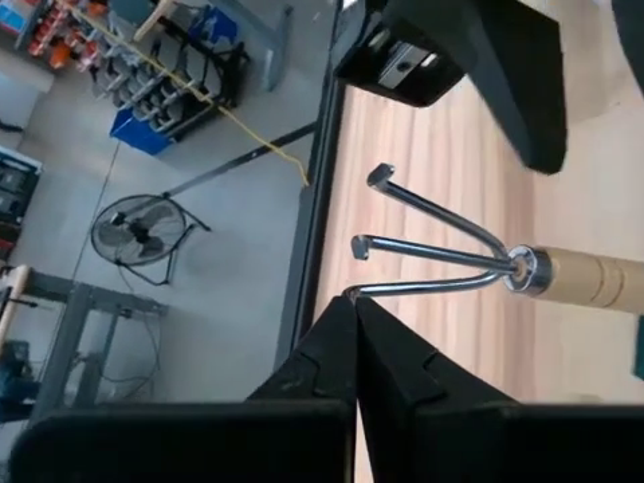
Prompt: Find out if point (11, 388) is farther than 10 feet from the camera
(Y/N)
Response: N

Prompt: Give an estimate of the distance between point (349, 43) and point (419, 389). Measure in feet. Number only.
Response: 0.5

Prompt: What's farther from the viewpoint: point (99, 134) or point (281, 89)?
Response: point (99, 134)

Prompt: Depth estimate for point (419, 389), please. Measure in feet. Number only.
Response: 0.2

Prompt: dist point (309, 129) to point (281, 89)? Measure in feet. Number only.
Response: 1.8

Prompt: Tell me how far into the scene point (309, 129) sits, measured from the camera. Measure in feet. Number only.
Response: 7.4

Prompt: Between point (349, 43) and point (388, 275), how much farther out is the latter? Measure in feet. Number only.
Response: 1.0

